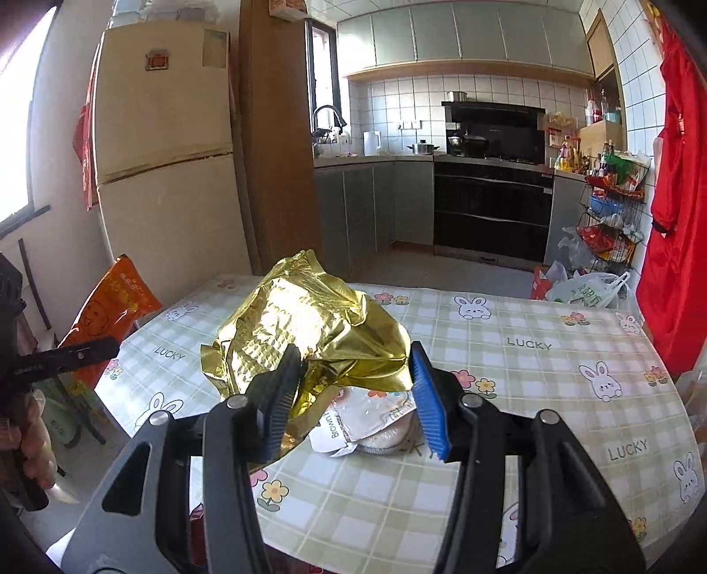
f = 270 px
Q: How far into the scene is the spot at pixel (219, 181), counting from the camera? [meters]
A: 0.759 meters
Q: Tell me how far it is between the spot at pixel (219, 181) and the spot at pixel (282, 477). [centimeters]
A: 83.1 centimeters
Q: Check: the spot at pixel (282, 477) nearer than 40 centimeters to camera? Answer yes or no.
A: yes
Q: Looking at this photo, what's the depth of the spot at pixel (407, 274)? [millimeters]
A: 1831 millimeters
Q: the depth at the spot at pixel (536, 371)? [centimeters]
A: 35.3 centimeters
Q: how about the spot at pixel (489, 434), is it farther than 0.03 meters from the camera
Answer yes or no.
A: yes
